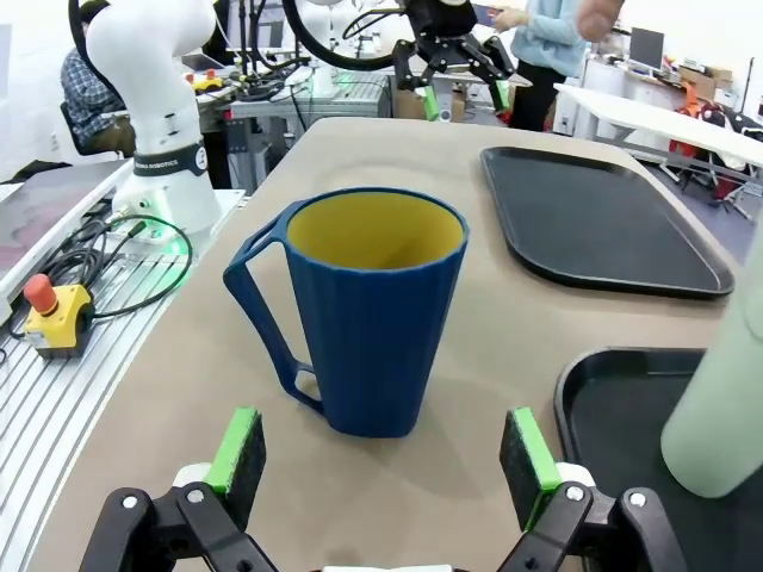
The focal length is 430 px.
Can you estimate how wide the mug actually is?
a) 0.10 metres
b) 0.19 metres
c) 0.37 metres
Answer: a
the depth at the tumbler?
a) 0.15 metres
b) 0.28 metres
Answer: a
